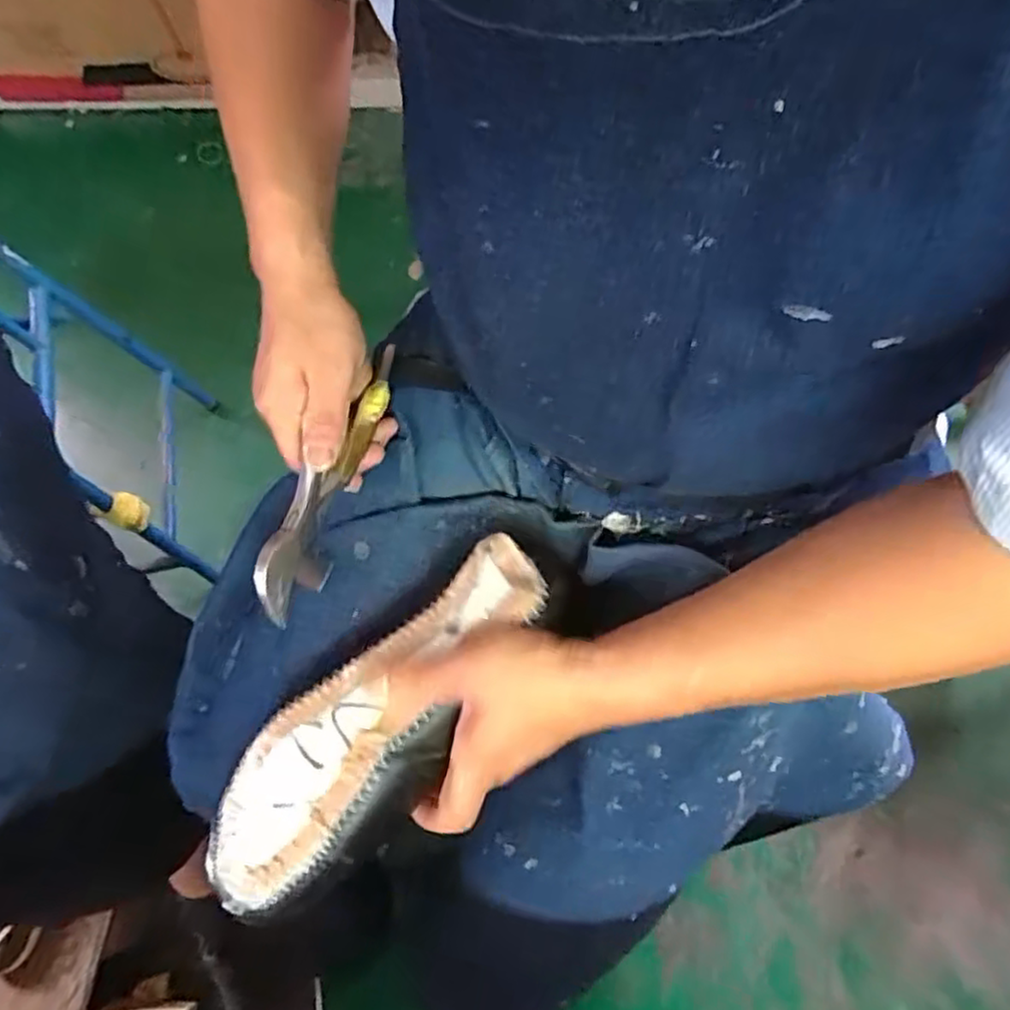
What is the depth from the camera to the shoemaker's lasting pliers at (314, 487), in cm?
43.1
